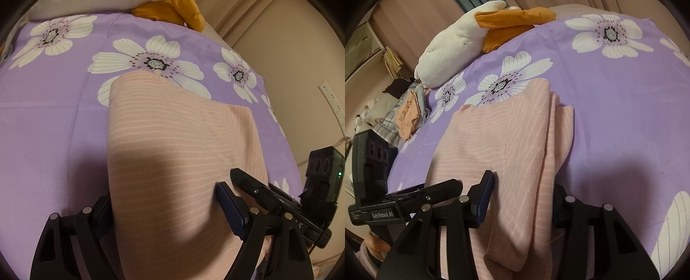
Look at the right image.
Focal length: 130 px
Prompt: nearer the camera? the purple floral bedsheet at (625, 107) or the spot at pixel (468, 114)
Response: the purple floral bedsheet at (625, 107)

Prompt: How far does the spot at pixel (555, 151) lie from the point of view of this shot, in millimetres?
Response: 114 millimetres

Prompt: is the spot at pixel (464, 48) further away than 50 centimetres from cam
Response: no

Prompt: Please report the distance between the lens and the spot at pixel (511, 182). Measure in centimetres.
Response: 9.8 centimetres

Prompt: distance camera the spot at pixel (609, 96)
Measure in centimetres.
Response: 13.0 centimetres

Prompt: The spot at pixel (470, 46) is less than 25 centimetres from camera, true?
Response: no

